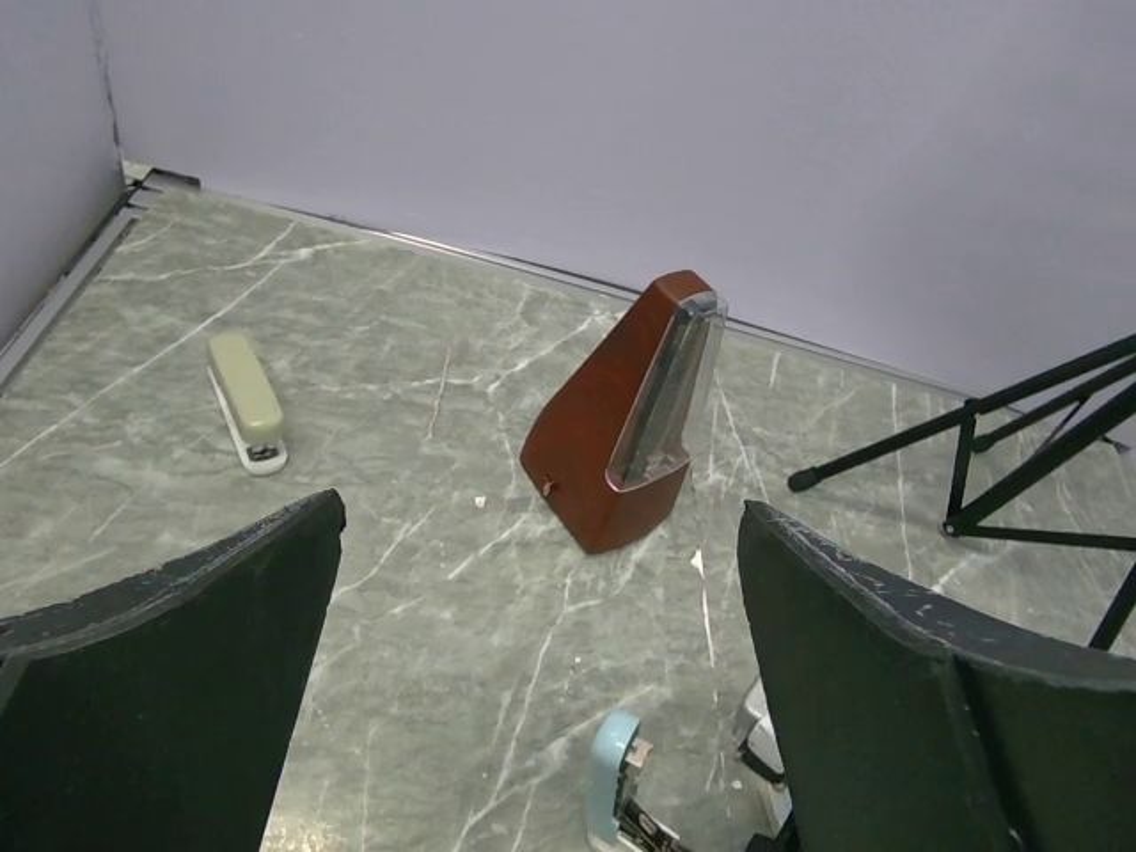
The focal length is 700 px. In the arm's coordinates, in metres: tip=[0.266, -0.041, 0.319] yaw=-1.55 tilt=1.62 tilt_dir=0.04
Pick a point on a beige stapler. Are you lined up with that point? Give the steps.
Beige stapler: pixel (245, 398)
Spot straight below the gripper: (367, 832)
Error right in the picture ~ -0.132 m
Error up in the picture ~ 0.234 m
Picture right, in the arm's axes = (cos(yaw), sin(yaw)) = (cos(-1.55), sin(-1.55)) = (0.021, -1.000)
Picture up, in the arm's axes = (-sin(yaw), cos(yaw)) = (1.000, 0.021)
Move = error right * picture right + error up * picture up = -0.132 * (0.021, -1.000) + 0.234 * (1.000, 0.021) = (0.231, 0.137) m
Target = tip + move = (0.266, -0.041) + (0.231, 0.137) = (0.497, 0.096) m
Length of the move = sqrt(0.231**2 + 0.137**2) = 0.269 m
Lined up (within 0.02 m)? 0.269 >= 0.02, so no
